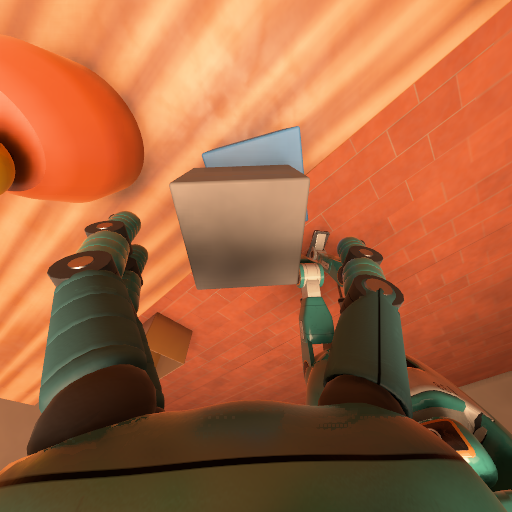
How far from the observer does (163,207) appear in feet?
0.745

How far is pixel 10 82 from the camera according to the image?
0.340 feet

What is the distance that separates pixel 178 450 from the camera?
0.085 ft

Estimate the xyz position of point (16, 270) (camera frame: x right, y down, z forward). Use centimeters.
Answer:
(-34.0, 2.1, 26.3)

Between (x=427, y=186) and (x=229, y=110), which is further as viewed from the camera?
(x=427, y=186)

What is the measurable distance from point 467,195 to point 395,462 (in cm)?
165.2

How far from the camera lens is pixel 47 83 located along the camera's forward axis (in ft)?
0.380

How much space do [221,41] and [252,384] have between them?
2.665 meters

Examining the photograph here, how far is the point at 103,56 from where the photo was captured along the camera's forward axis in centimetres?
15.6

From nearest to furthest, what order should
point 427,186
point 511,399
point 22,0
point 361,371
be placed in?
point 361,371, point 22,0, point 427,186, point 511,399

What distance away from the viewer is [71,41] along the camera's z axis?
5.94 inches

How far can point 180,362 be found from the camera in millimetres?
1356

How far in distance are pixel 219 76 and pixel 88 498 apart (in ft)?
0.786

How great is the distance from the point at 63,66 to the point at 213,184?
0.466 feet

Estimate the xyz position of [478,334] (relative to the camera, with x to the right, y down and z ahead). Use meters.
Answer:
(2.270, 0.801, 1.893)

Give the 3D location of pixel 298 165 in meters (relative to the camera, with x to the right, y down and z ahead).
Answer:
(0.036, -0.076, 0.155)

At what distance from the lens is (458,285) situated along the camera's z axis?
1.487 metres

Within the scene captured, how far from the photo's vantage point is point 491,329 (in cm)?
185.7

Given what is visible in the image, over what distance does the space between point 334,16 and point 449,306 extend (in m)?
2.286

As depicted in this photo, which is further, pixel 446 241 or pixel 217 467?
pixel 446 241

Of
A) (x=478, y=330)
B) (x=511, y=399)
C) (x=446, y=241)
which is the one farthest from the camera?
(x=511, y=399)

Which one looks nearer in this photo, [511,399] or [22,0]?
[22,0]

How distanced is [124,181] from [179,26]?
135 mm
